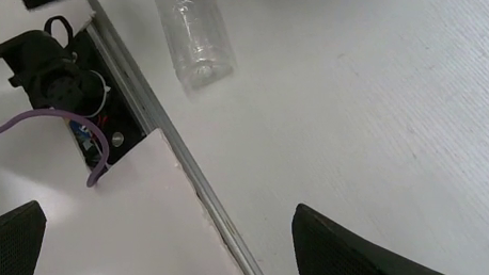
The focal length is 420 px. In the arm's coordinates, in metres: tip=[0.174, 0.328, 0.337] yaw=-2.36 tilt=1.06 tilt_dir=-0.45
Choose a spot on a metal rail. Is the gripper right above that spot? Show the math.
Metal rail: at (196, 188)
Going straight down, the gripper lands at: (339, 201)
Gap right in the image ≈ -0.164 m
Gap up in the image ≈ 0.014 m
Image right, in the arm's axes = (cos(yaw), sin(yaw)) = (cos(-2.36), sin(-2.36)) = (-0.710, -0.704)
Image up, in the arm's axes = (-sin(yaw), cos(yaw)) = (0.704, -0.710)
Move = gap right × image right + gap up × image up = -0.164 × (-0.710, -0.704) + 0.014 × (0.704, -0.710) = (0.126, 0.106) m
Goal = tip + move = (0.174, 0.328) + (0.126, 0.106) = (0.300, 0.434) m
Length of the move = √(0.126² + 0.106²) = 0.165 m
Lined up (within 0.02 m)? 0.165 ≥ 0.02, so no
